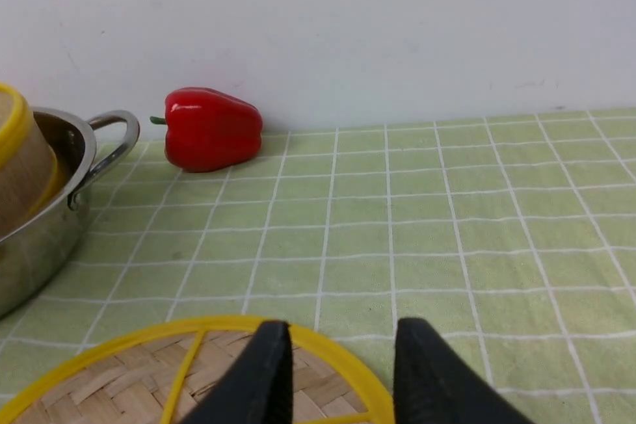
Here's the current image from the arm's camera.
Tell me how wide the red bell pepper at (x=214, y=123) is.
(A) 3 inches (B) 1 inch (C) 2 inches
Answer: (A)
